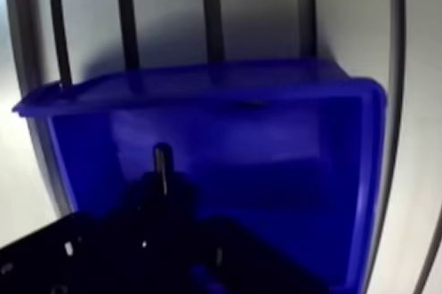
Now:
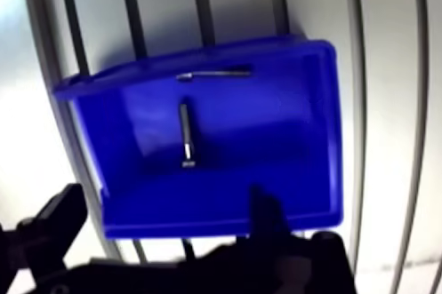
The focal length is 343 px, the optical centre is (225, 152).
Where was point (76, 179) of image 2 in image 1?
[49, 199]
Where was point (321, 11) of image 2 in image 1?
[358, 33]
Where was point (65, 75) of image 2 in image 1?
[44, 79]
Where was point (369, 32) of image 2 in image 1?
[412, 66]
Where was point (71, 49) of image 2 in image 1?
[53, 52]
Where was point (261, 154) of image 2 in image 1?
[266, 198]
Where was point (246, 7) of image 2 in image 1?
[266, 19]
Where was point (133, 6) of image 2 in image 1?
[128, 5]
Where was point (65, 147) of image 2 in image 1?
[39, 162]
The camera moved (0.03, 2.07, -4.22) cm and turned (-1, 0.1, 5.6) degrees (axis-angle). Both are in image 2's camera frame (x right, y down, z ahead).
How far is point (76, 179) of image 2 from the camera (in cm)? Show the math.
Same point in image 1: (49, 199)
Lens distortion: too large to triangulate
Depth ~ 27.1 cm
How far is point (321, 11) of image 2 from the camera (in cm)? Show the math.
Same point in image 1: (358, 33)
Lens distortion: too large to triangulate
Depth ~ 20.3 cm
